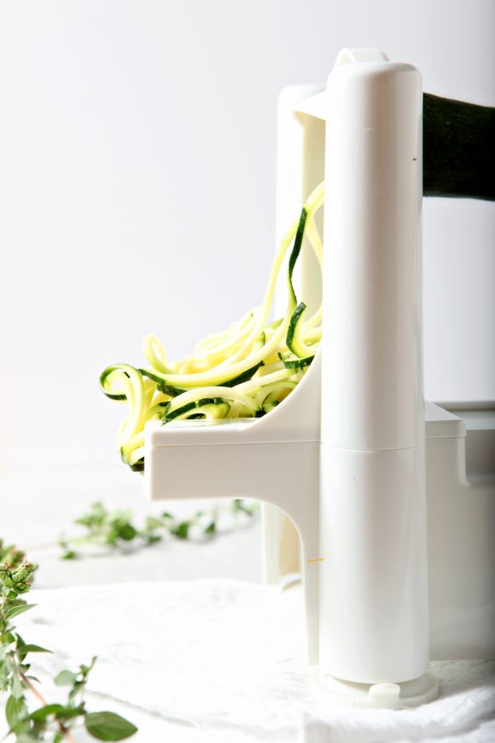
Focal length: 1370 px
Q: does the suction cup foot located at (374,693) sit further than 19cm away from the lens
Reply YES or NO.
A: YES
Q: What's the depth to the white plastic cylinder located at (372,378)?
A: Relative to the camera, the white plastic cylinder located at (372,378) sits at a depth of 43.4cm.
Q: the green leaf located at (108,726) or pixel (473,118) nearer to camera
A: Of pixel (473,118) and the green leaf located at (108,726), the one nearer the lens is the green leaf located at (108,726).
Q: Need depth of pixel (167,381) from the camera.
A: The range from the camera to pixel (167,381) is 47.0cm.
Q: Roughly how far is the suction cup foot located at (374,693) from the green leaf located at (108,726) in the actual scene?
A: Taking depth into account, the suction cup foot located at (374,693) and the green leaf located at (108,726) are 9.1cm apart.
